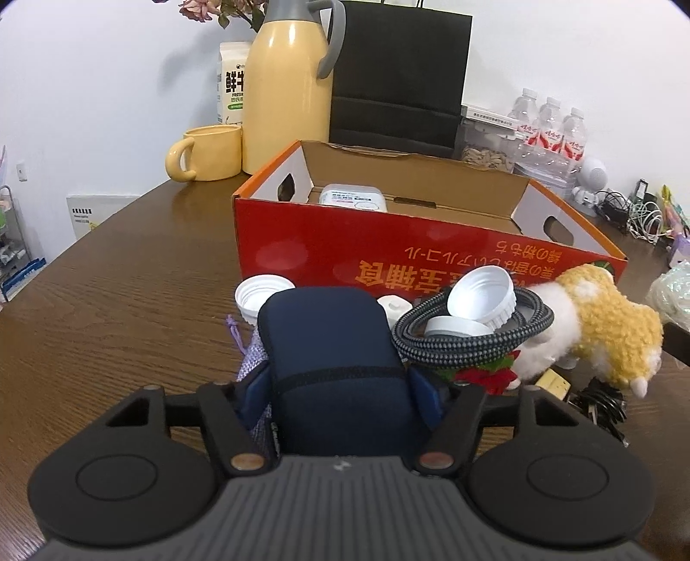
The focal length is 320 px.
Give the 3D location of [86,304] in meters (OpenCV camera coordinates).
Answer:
(-0.214, 0.013, 0.205)

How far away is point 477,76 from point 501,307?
0.619 meters

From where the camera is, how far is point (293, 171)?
0.338 m

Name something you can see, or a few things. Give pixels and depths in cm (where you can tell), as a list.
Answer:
- coiled cable [474, 353]
- lilac cloth [252, 360]
- dark blue pouch [332, 345]: 14.5 cm
- red box [388, 255]: 21.5 cm
- white case [352, 199]: 28.6 cm

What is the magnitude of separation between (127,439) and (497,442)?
0.550 feet

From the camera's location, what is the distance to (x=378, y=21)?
0.422 meters

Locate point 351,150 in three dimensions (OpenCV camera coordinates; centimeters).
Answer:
(1.0, -17.5, 38.3)

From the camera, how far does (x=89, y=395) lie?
142 millimetres

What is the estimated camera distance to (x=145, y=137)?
0.693 m

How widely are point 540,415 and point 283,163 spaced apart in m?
0.305

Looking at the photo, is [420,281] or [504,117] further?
[504,117]

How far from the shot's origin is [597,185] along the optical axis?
1.756 ft

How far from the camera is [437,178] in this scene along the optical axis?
0.398 metres

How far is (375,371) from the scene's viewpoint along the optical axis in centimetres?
13.3

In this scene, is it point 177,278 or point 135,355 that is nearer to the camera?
point 135,355

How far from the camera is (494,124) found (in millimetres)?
455

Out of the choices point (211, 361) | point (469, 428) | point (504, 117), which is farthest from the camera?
point (504, 117)
